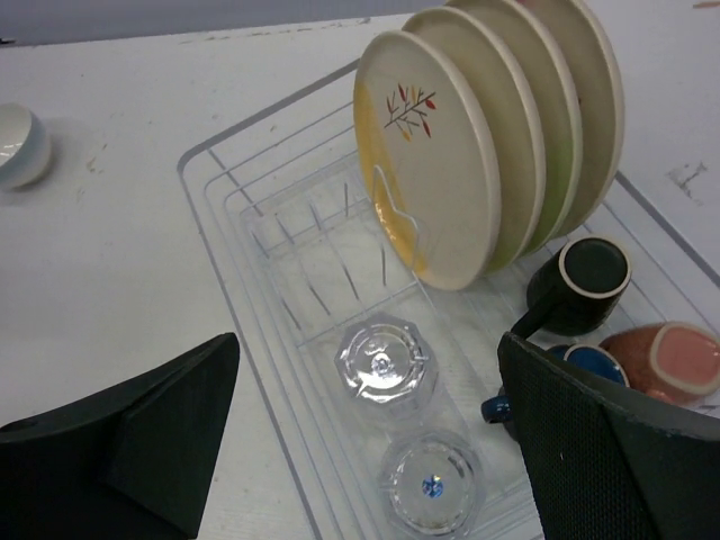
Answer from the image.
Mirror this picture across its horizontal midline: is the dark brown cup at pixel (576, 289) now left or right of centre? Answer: right
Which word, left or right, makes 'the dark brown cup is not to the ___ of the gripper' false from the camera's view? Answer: right
